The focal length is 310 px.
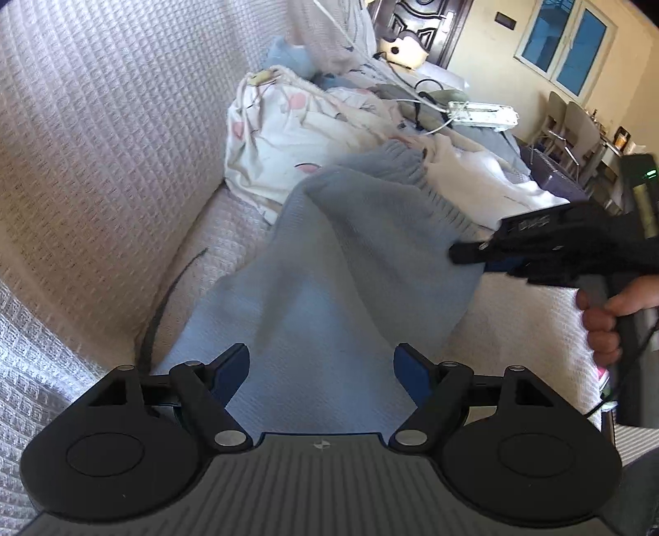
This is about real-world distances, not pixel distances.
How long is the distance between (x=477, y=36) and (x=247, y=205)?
137.49 inches

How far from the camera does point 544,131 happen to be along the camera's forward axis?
2236mm

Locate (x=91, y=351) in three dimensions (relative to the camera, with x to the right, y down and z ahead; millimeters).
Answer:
(-116, 39, 122)

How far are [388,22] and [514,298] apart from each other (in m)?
3.499

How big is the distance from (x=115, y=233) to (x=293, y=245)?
0.383 feet

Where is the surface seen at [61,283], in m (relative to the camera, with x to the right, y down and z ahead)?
(-0.134, 0.004, 0.119)

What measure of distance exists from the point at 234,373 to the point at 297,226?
0.403 ft

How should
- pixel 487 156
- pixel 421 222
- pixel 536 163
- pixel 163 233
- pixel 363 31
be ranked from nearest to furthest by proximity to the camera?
pixel 163 233 → pixel 421 222 → pixel 487 156 → pixel 536 163 → pixel 363 31

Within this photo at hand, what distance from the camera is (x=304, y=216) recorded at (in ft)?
0.703

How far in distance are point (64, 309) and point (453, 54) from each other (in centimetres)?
363.1

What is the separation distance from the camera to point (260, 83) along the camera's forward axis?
25.7 cm

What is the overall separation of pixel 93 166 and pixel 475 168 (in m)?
0.487

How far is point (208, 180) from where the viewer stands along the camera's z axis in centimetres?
24.8

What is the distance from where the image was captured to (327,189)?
9.02 inches

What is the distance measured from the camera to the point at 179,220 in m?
0.217

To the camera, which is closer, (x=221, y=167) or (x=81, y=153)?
(x=81, y=153)

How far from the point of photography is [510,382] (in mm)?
77

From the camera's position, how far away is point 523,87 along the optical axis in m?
2.306

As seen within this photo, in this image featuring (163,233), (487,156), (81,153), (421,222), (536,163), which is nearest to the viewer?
(81,153)

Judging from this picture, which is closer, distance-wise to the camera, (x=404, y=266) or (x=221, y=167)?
(x=404, y=266)

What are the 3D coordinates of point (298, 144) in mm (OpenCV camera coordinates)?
(-21, -131, 287)

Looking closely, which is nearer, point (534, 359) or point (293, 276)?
point (293, 276)

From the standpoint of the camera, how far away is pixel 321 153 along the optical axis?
29.0 cm
